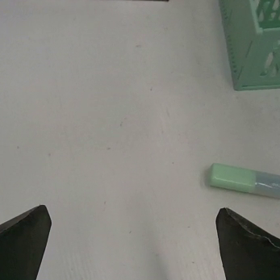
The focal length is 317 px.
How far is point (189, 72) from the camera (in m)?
0.38
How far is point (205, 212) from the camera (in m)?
0.32
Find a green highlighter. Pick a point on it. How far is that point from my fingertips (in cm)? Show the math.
Where the fingertips would meet: at (132, 215), depth ≈ 14.9 cm
Green highlighter: at (268, 185), depth ≈ 31.1 cm
Forward = object depth - fingertip depth = 31.1 - 14.9 = 16.2 cm
Right of the fingertips ≈ 12.7 cm
Down from the fingertips ≈ -1.2 cm
Straight-line distance = √(forward² + right² + down²) = √(16.2² + 12.7² + (-1.2)²) = 20.6 cm
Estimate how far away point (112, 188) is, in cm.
33.3
